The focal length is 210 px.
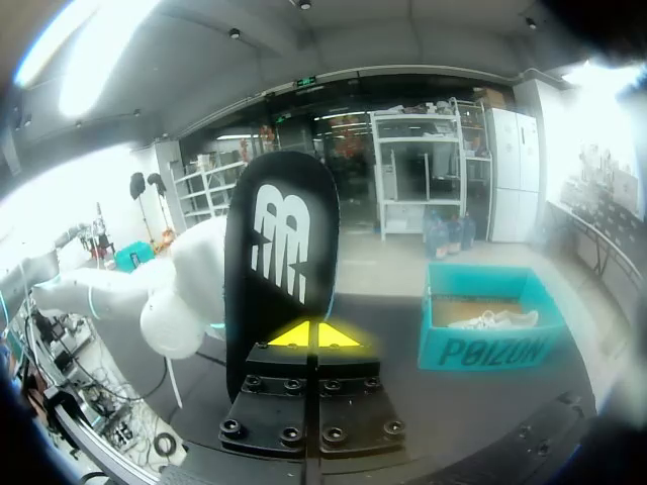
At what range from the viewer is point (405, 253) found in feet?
8.27

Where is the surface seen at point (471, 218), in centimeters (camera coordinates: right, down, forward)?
(203.3, -32.7, 225.8)

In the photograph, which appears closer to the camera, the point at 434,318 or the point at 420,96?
the point at 434,318

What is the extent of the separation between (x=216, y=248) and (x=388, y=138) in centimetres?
278.4

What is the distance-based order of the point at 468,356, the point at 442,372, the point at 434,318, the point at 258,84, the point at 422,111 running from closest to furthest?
the point at 468,356 → the point at 442,372 → the point at 434,318 → the point at 422,111 → the point at 258,84

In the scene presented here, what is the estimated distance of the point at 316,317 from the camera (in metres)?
0.12

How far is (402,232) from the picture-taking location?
2890mm

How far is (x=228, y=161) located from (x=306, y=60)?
2548 mm

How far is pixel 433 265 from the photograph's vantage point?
591 mm

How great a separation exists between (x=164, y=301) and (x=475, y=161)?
3121 millimetres

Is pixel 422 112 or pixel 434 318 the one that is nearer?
pixel 434 318

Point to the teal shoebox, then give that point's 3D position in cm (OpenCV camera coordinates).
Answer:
(485, 351), at (38.7, 24.6, 32.7)

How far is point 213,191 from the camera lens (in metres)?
3.85

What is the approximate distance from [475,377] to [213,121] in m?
5.06

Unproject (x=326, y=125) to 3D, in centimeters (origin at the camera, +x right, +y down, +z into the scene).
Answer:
(14.6, -187.2, 302.7)

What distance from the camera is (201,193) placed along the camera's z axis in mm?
3854

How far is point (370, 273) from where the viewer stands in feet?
7.44

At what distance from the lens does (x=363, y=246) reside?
290.9 cm
